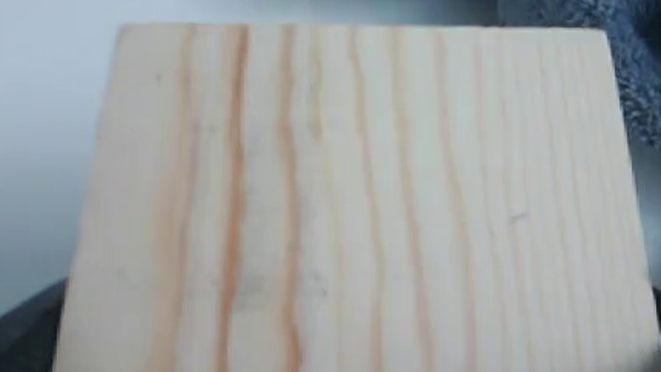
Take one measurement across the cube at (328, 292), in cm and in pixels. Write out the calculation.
Real size ≈ 7.0 cm
Edges: (66, 292), (651, 292)
Size in pixels = 651 − 66 = 585 px
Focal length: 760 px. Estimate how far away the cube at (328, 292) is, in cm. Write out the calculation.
Distance = focal length × real size / size in pixels = 760 × 7.0 / 585 = 9.1 cm
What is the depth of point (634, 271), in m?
0.094
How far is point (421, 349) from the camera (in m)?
0.088
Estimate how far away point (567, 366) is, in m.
0.089
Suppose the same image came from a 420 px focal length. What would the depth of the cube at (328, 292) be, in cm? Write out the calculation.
Distance = focal length × real size / size in pixels = 420 × 7.0 / 585 = 5.0 cm
